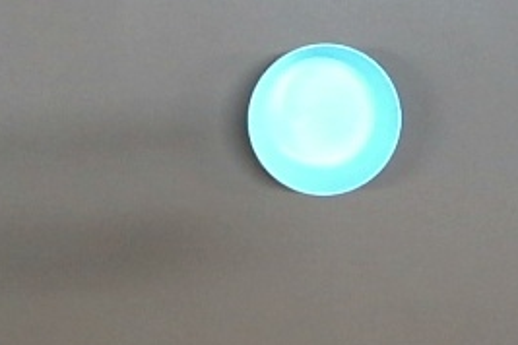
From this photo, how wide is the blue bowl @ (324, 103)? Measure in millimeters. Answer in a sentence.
Side to side, the width of the blue bowl @ (324, 103) is about 122 mm.
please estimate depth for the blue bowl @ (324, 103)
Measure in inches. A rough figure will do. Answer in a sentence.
The z-distance from the camera to the blue bowl @ (324, 103) is 24 in.
